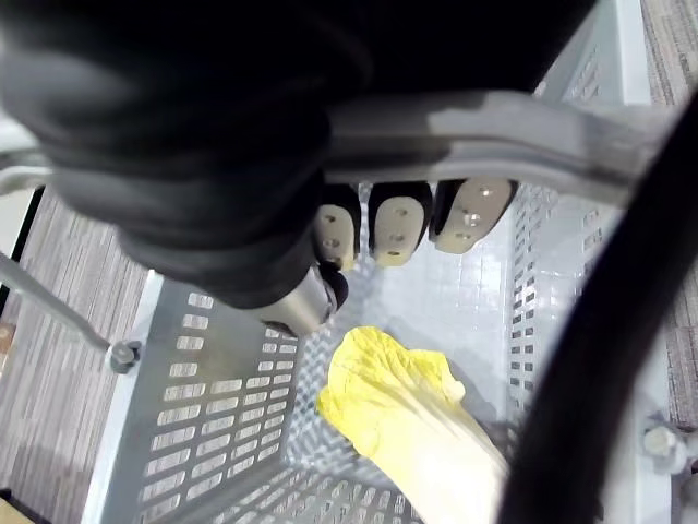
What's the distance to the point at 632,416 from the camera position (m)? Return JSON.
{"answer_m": 0.115}

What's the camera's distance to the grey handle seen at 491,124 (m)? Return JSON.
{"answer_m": 0.064}

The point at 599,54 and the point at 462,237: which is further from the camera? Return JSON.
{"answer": "point at 599,54"}

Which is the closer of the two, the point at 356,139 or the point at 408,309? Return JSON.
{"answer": "point at 356,139"}

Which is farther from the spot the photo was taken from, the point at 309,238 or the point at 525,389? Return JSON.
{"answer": "point at 525,389"}

